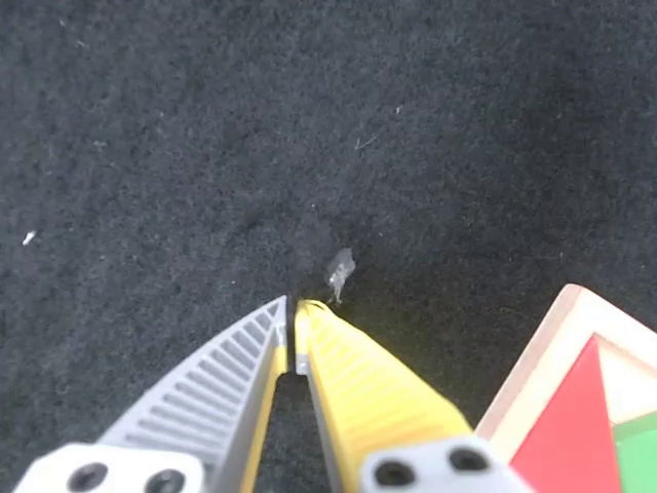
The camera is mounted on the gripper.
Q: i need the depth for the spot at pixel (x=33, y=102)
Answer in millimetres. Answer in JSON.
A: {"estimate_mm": 121}
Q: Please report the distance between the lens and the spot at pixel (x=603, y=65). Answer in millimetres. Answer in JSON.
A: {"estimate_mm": 136}
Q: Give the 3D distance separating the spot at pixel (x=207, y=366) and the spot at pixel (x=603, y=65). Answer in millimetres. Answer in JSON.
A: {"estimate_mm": 137}
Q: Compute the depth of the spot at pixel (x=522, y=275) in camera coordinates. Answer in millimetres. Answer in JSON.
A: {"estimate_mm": 140}
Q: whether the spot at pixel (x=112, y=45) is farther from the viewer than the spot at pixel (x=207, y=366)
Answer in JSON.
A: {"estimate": true}
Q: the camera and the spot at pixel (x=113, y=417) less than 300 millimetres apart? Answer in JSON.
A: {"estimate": true}
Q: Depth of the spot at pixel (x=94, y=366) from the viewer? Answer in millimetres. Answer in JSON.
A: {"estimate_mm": 129}
